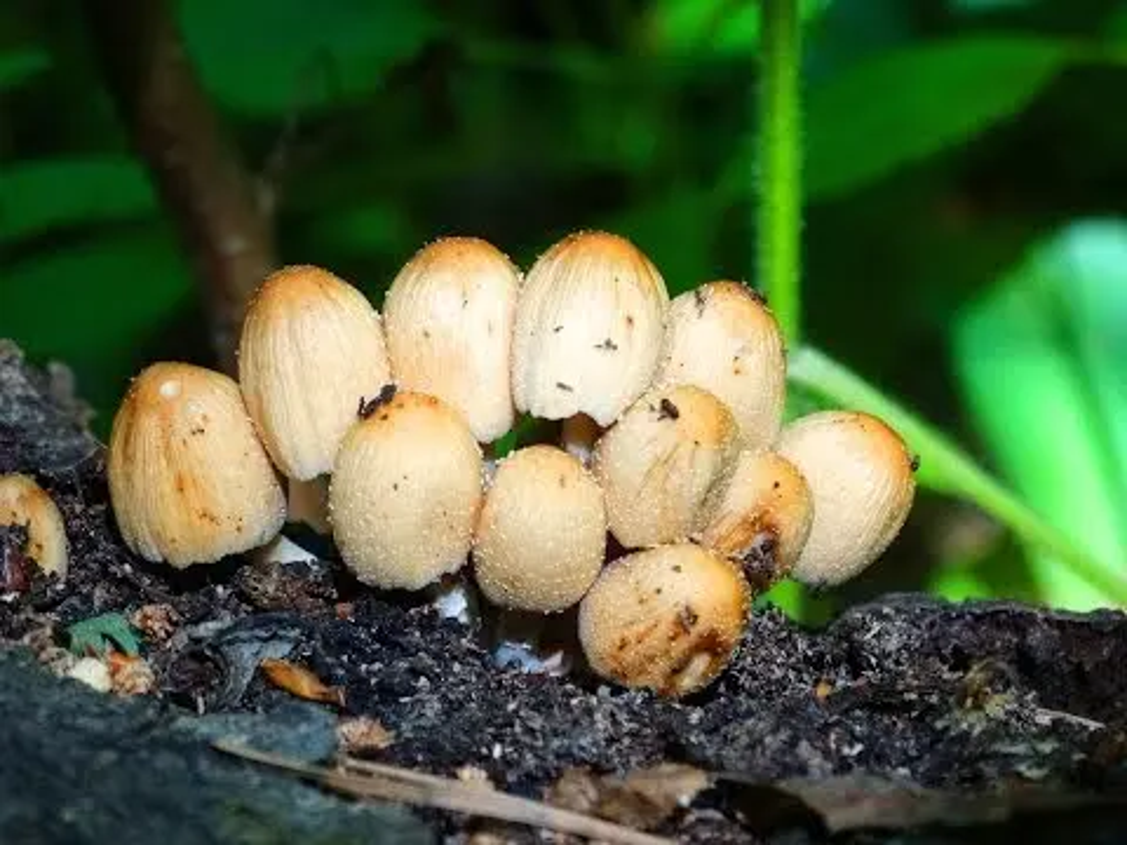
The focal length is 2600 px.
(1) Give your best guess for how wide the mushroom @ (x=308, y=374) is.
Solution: 1.7 cm
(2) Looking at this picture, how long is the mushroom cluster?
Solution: 9.0 cm
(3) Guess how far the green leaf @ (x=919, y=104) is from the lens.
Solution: 47.0 cm
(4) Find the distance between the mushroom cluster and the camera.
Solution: 28.4 cm
